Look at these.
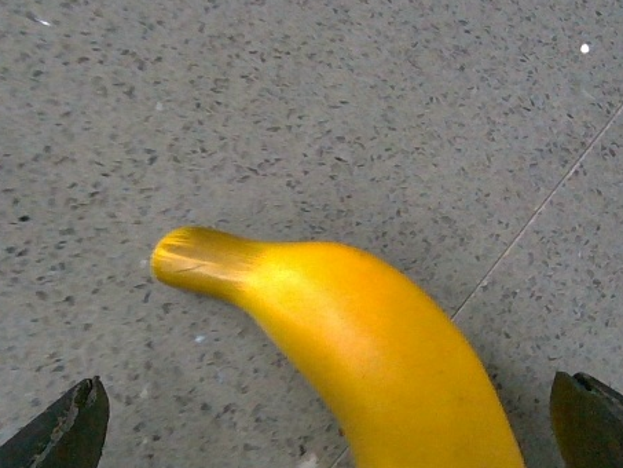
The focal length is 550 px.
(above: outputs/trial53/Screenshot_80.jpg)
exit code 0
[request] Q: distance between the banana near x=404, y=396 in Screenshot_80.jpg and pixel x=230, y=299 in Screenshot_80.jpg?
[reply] 4.9 cm
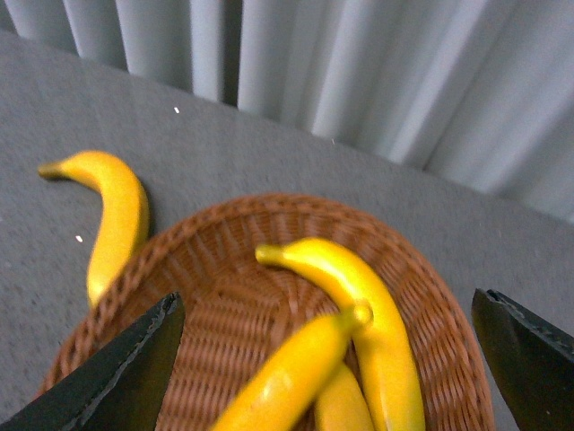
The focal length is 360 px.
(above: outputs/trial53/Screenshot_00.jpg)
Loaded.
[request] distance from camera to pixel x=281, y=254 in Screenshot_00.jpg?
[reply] 30.6 cm
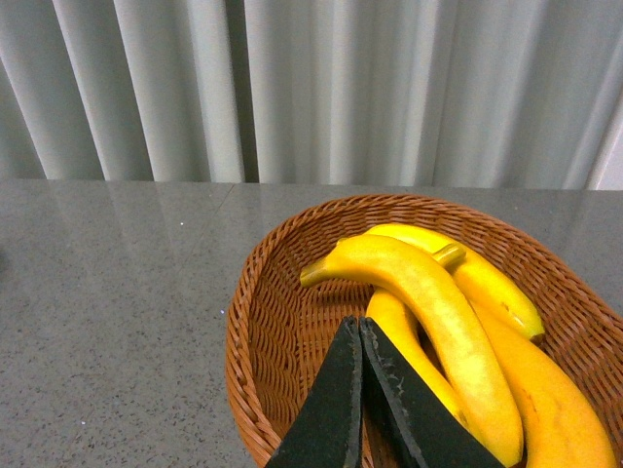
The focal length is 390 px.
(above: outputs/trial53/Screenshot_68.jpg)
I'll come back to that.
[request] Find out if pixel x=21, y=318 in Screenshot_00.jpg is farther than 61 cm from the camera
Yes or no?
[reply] No
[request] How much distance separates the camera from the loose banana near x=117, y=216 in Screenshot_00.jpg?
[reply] 30.6 cm
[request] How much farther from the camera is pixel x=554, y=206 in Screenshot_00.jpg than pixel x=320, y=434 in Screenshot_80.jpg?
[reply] 34.1 cm
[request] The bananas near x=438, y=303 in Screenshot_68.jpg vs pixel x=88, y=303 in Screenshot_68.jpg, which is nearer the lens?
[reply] The bananas near x=438, y=303 in Screenshot_68.jpg
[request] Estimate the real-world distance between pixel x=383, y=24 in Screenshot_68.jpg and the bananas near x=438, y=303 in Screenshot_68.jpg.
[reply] 44.1 cm
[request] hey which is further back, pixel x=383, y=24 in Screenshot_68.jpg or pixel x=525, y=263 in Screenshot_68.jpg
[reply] Pixel x=383, y=24 in Screenshot_68.jpg
